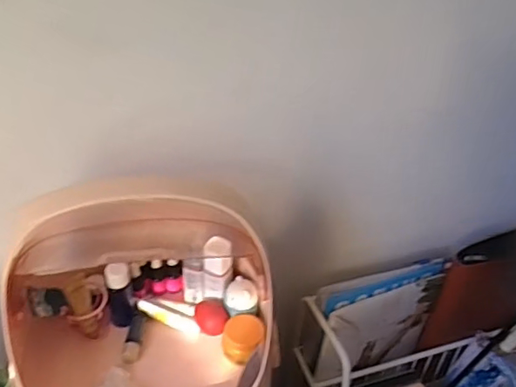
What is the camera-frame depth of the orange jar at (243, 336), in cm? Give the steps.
Opposite edges: (242, 314), (242, 364)
Actual size across the view: about 6.3 cm
Size in pixels = 364 - 314 = 50 px
Focal length: about 550 px
Distance from the camera = focal length * actual size / size in pixels = 550 * 6.3 / 50 = 69.3 cm
